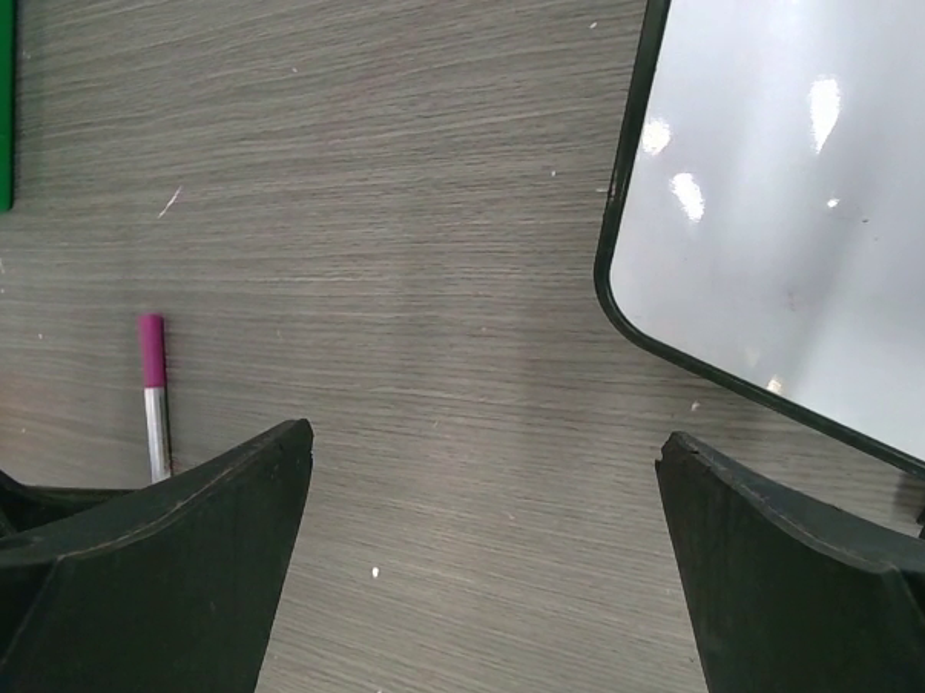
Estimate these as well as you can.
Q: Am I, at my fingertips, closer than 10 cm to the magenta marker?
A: No.
